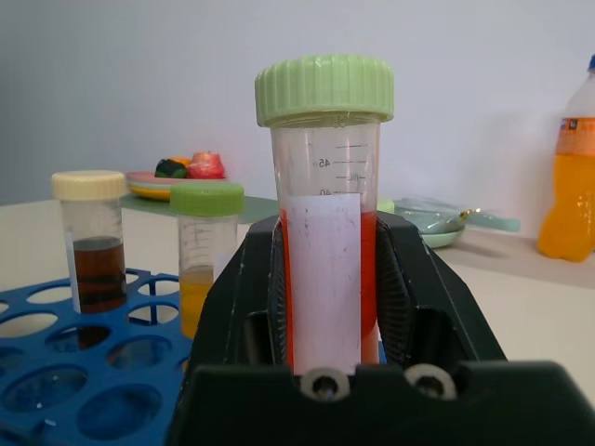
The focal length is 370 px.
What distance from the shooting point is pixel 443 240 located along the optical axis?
473 mm

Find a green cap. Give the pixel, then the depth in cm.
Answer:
(324, 90), 7.0 cm

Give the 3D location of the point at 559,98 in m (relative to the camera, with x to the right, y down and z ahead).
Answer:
(0.369, -0.172, 0.504)

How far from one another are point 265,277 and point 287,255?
0.052 ft

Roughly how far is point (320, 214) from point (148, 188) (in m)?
0.651

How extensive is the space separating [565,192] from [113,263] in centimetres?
51.1

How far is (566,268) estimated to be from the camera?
43.4 centimetres

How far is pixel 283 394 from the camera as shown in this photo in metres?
0.054

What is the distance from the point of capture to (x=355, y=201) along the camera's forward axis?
3.19 inches

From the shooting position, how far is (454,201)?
59.1 centimetres

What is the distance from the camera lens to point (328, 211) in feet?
0.263

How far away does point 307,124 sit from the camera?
7.6 centimetres

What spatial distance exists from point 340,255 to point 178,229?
0.349 ft

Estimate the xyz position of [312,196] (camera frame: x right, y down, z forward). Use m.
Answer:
(0.004, -0.006, 0.081)

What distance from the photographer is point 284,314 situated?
8.2cm

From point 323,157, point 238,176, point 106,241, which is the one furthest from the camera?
point 238,176

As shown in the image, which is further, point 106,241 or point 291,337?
point 106,241

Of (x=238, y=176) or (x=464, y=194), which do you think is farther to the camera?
(x=238, y=176)
